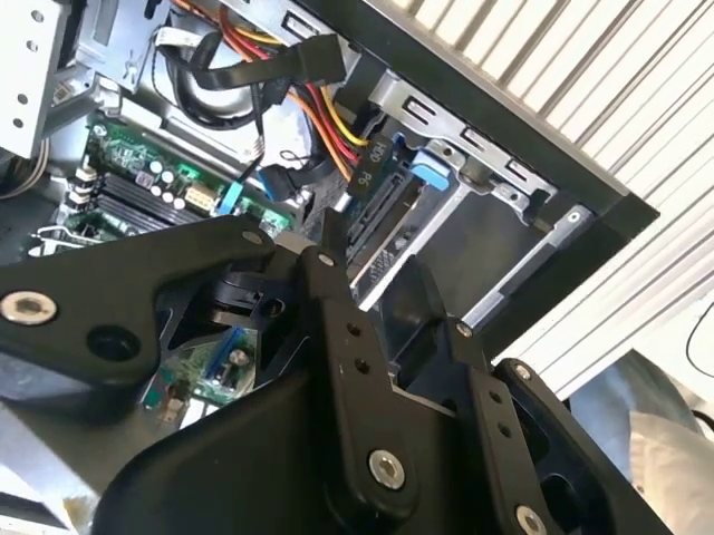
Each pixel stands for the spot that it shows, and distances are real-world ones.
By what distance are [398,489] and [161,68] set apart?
321mm

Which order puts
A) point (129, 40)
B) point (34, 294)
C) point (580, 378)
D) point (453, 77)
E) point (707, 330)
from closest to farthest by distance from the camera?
point (34, 294) → point (453, 77) → point (129, 40) → point (580, 378) → point (707, 330)

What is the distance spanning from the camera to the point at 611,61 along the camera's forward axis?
0.304 metres

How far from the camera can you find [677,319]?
0.581 metres

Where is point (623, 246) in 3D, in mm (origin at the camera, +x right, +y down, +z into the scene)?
(111, -8, 181)

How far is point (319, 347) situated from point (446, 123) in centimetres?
10.7

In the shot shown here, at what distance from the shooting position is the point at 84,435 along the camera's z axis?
0.200 ft

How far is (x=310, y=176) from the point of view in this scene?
250 millimetres

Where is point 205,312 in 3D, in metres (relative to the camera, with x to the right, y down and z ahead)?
(-0.035, 0.011, 0.102)

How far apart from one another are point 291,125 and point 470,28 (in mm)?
139

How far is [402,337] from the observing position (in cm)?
13.1

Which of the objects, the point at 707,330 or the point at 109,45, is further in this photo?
the point at 707,330

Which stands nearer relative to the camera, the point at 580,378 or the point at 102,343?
the point at 102,343

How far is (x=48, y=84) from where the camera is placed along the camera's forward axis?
158 mm

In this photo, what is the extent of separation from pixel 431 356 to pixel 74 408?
3.16 inches

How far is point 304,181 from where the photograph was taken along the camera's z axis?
0.258 m

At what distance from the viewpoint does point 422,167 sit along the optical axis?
0.568ft

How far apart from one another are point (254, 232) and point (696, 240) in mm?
435

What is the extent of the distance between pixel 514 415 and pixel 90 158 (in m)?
0.339

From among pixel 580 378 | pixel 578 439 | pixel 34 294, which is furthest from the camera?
pixel 580 378

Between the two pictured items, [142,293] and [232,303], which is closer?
[142,293]

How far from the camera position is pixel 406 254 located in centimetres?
20.7

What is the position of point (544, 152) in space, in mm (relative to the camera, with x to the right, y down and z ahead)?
(69, -42, 161)
